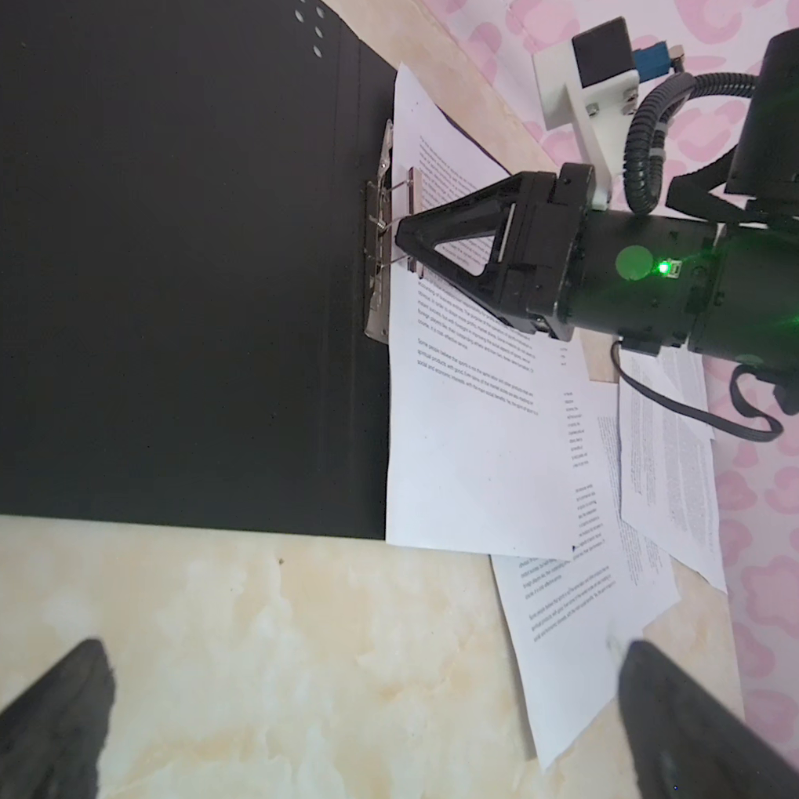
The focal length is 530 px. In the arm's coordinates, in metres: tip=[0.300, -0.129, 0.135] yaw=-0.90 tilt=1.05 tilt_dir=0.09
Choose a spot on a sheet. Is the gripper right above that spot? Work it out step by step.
Sheet: at (481, 476)
Spot straight below the gripper: (99, 629)
Error right in the picture ≈ 0.229 m
Error up in the picture ≈ 0.073 m
Picture right, in the arm's axes = (cos(yaw), sin(yaw)) = (cos(-0.90), sin(-0.90)) = (0.622, -0.783)
Picture up, in the arm's axes = (-sin(yaw), cos(yaw)) = (0.783, 0.622)
Move = error right × picture right + error up × picture up = 0.229 × (0.622, -0.783) + 0.073 × (0.783, 0.622) = (0.200, -0.134) m
Goal = tip + move = (0.300, -0.129) + (0.200, -0.134) = (0.500, -0.263) m
Distance to move = √(0.200² + (-0.134)²) = 0.241 m
Lined up (within 0.02 m)? 0.241 ≥ 0.02, so no
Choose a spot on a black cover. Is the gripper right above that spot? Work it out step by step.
Black cover: at (5, 146)
Spot straight below the gripper: (99, 629)
Error right in the picture ≈ -0.057 m
Error up in the picture ≈ 0.153 m
Picture right, in the arm's axes = (cos(yaw), sin(yaw)) = (cos(-0.90), sin(-0.90)) = (0.622, -0.783)
Picture up, in the arm's axes = (-sin(yaw), cos(yaw)) = (0.783, 0.622)
Move = error right × picture right + error up × picture up = -0.057 × (0.622, -0.783) + 0.153 × (0.783, 0.622) = (0.084, 0.140) m
Goal = tip + move = (0.300, -0.129) + (0.084, 0.140) = (0.384, 0.011) m
Distance to move = √(0.084² + 0.140²) = 0.163 m
Lined up (within 0.02 m)? 0.163 ≥ 0.02, so no
